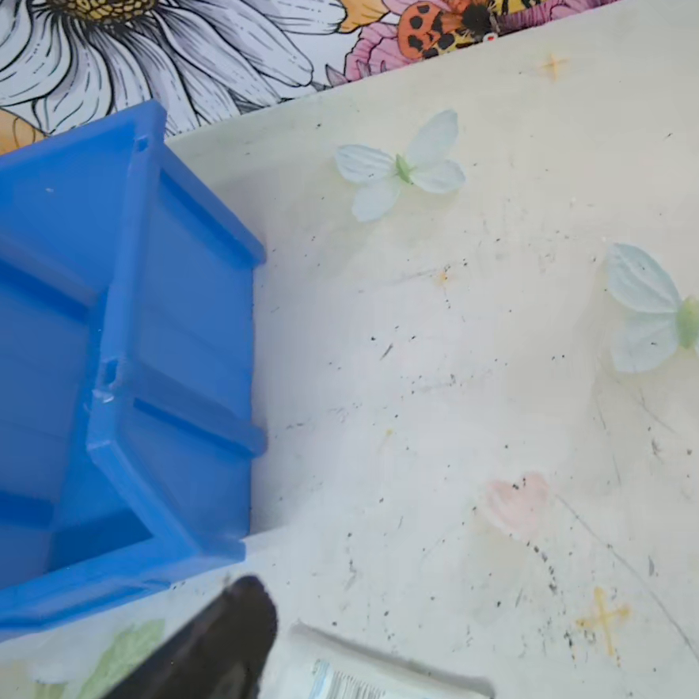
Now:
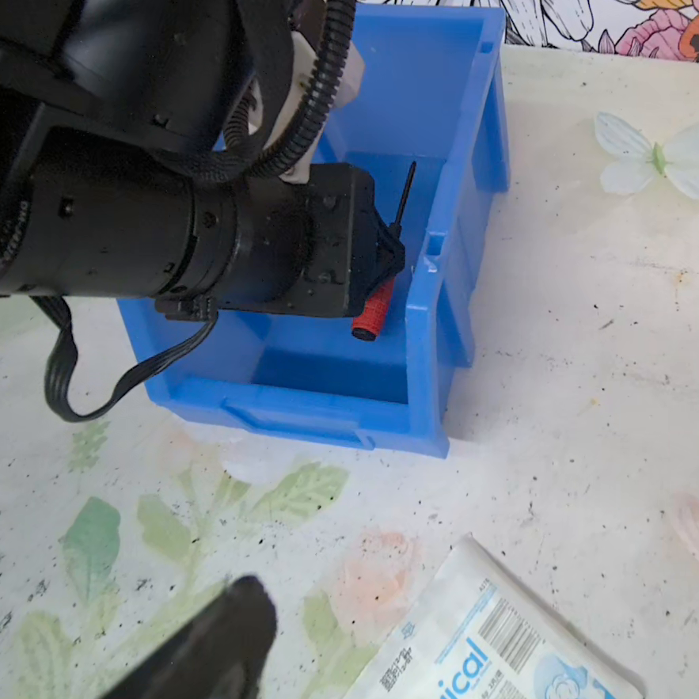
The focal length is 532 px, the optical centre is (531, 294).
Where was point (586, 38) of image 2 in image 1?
[313, 79]
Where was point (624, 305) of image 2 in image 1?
[399, 326]
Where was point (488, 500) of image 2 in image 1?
[308, 579]
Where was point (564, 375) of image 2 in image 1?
[355, 421]
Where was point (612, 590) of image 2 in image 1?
[442, 607]
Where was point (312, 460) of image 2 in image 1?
[126, 624]
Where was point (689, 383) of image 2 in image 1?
[473, 373]
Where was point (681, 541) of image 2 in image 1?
[496, 527]
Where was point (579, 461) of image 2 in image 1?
[386, 498]
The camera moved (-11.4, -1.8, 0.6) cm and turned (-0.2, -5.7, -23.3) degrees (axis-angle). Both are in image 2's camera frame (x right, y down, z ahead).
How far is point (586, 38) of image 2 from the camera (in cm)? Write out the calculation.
Same point in image 1: (313, 79)
Lens distortion: small, but non-square pixels can throw off triangulation
Estimated depth ≈ 50.0 cm
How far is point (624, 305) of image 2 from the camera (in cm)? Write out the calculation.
Same point in image 1: (399, 326)
Lens distortion: small
Without the rotation = (399, 326) rotated by (0.2, 5.7, 23.3) degrees = (451, 280)
Parallax in x = 451 - 624 = -173 px
Pixels from centre = 451 - 531 = -80 px
Depth = (focal length * move right - pixels from centre * move ahead) / parallax = (532 * (-11.4) - (-80) * 0.6) / (-173) = (-6064.8 - (-48)) / (-173) = -6016.8 / (-173) = 34.8 cm
